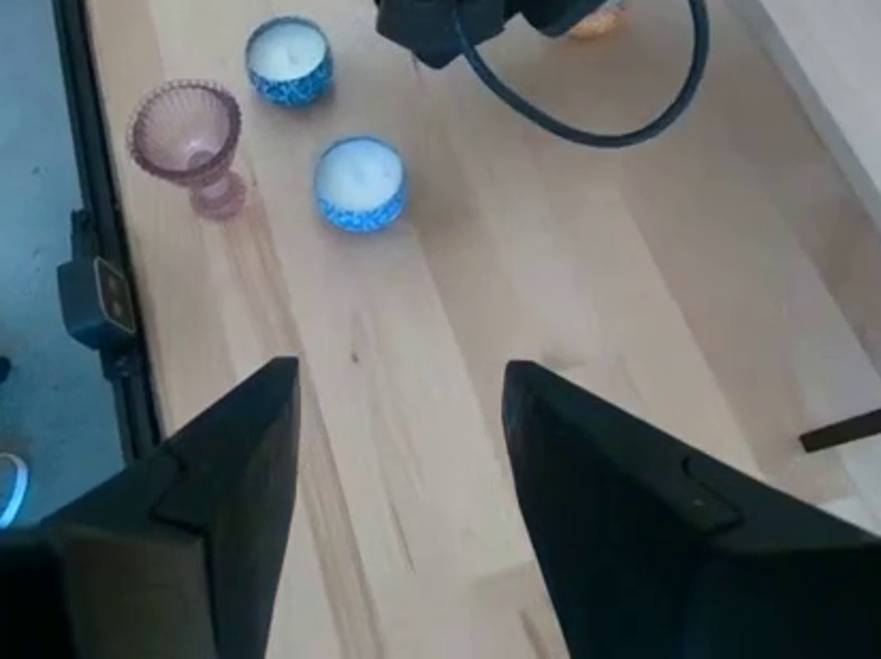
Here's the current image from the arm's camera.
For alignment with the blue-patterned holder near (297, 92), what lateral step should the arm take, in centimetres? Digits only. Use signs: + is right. -4.5
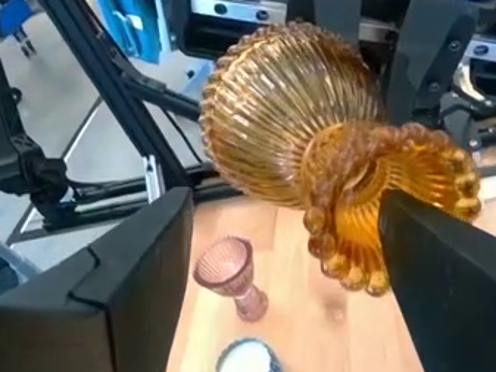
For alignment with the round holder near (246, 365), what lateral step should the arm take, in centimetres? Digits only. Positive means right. -1.1
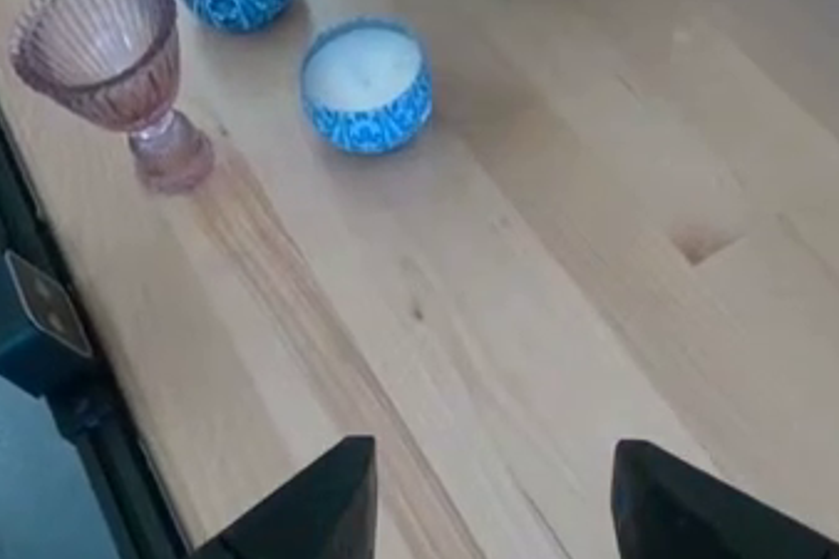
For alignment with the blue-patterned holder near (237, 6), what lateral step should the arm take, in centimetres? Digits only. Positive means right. -10.9
